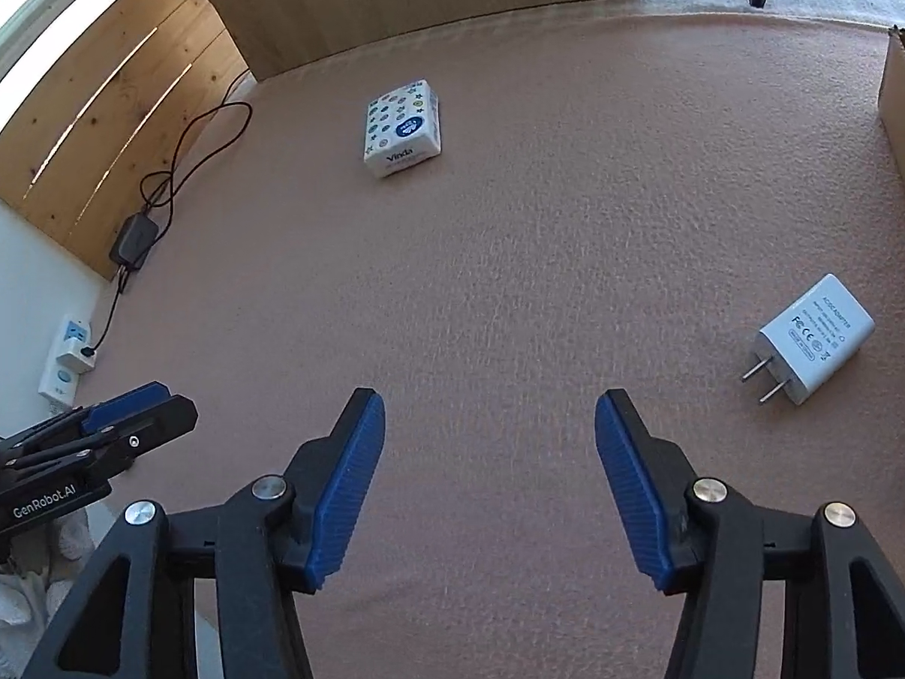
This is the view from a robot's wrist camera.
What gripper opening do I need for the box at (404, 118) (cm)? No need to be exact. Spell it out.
six centimetres

